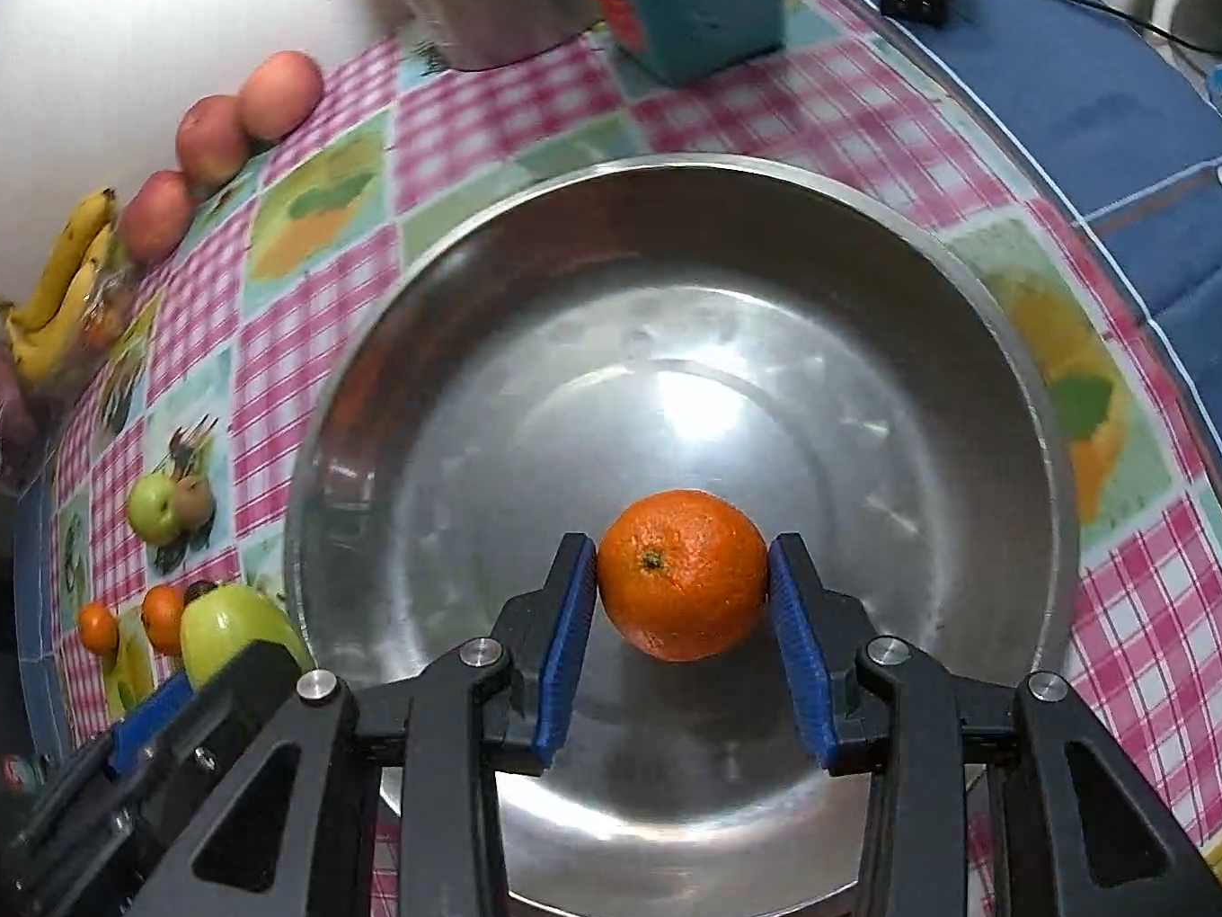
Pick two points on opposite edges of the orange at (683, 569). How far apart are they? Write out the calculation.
Real span ≈ 3.9 cm
Opposite edges: (683, 489), (683, 662)
Apparent span = 662 − 489 = 173 px
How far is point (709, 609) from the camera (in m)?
0.11
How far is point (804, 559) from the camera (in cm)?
10.7
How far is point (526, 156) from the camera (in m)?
0.23
